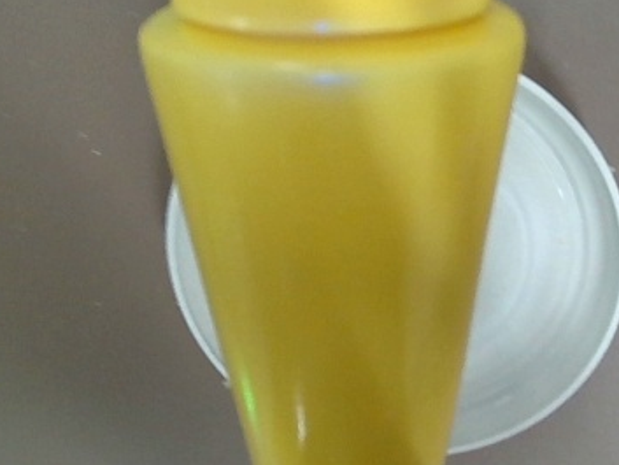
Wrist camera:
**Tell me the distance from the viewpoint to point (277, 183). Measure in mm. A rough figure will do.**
75

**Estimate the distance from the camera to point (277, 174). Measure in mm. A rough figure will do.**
74

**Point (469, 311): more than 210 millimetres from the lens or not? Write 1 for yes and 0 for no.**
0

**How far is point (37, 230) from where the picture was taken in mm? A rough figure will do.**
353

